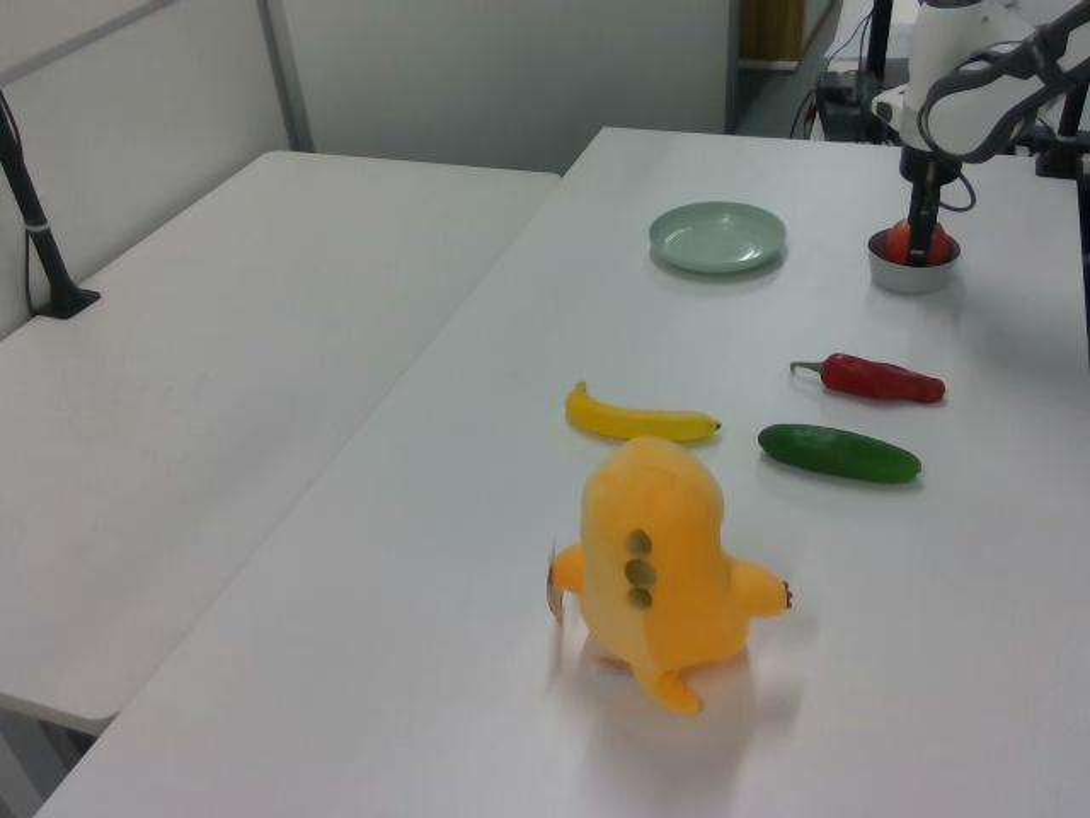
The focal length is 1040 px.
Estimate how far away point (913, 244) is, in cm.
132.8
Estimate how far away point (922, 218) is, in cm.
129.2
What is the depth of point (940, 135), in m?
1.115
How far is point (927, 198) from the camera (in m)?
1.306
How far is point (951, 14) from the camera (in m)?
1.133
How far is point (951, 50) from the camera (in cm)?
115.5
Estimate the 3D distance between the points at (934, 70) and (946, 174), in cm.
14.8
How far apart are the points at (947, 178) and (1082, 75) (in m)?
0.290
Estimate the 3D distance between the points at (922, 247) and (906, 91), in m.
0.201
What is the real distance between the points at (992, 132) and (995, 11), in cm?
15.4
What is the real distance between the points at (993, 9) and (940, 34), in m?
0.057
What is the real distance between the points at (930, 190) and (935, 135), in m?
0.183
